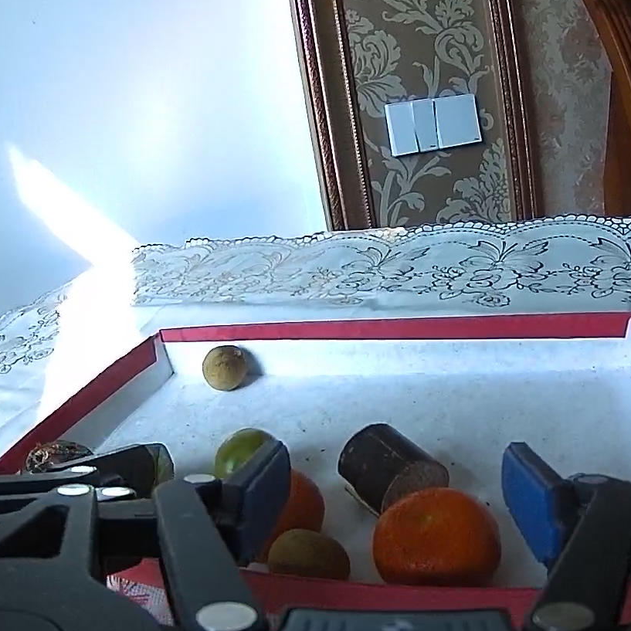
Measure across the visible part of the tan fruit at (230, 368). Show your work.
Real span ≈ 3.0 cm
Opposite edges: (201, 368), (249, 368)
Span in the image = 249 - 201 = 48 px
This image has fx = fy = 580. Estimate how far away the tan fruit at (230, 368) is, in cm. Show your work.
Depth = focal length · real span / span in the image = 580 · 3.0 / 48 = 36.2 cm
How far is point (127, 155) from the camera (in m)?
0.83
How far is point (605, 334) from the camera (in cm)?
30.5
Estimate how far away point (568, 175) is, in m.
1.15
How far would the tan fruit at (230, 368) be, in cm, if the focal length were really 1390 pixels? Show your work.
Depth = focal length · real span / span in the image = 1390 · 3.0 / 48 = 86.9 cm
